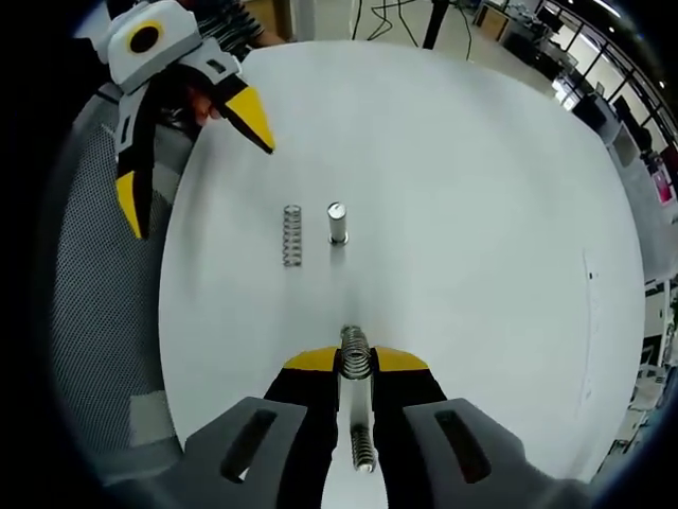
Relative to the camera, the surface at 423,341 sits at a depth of one hundred seventy-two millimetres.
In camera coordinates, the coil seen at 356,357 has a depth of one hundred fourteen millimetres.
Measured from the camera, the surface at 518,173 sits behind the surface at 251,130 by one hundred nineteen millimetres.
